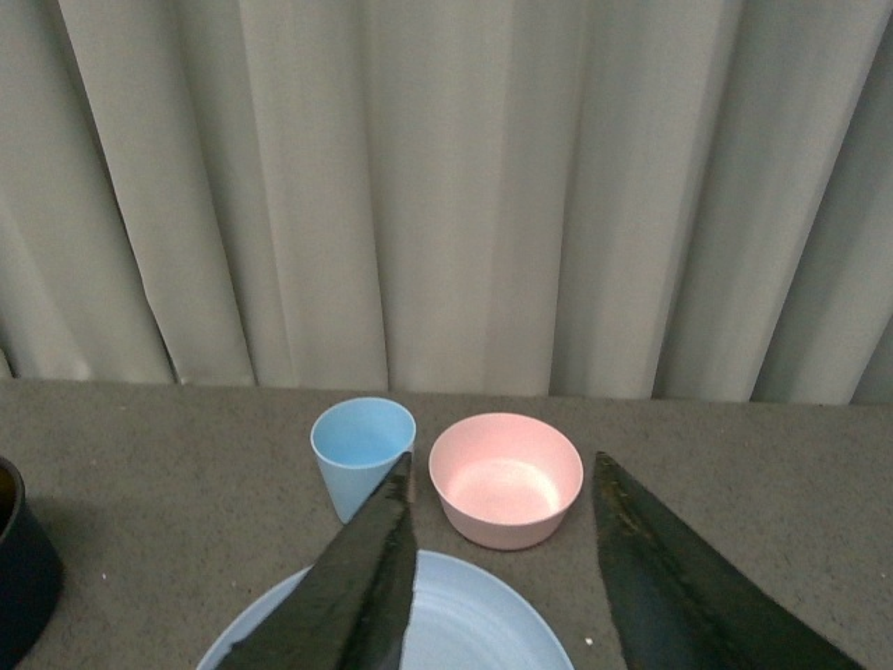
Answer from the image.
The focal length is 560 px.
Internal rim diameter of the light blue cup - 72 mm
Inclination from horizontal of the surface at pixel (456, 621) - 22 deg
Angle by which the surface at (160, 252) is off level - 83 deg
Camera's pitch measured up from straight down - 59 deg
